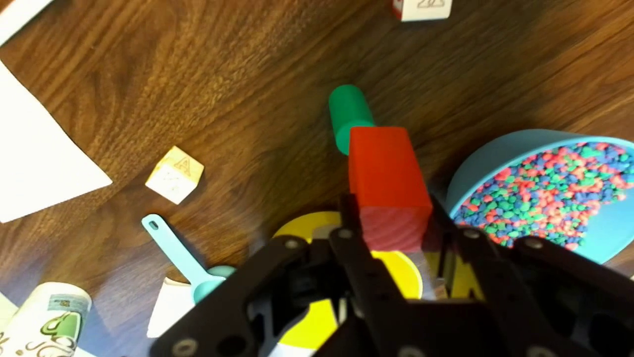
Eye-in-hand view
Range to the orange block seen at [388, 187], in cm? Roughly is fine.
15

how long is the orange block seen at [388, 187]
Use cm. Roughly is fine.
6

What is the distance between the orange block seen at [388, 187] and the green cylindrical block seen at [350, 114], measured point to point, in cm? Roughly is fine.
10

Tell me: the green cylindrical block seen at [350, 114] or the pale block seen at [175, 176], which is nearer the camera?
green cylindrical block

the orange block seen at [388, 187], width
Use cm. Roughly is fine.
3

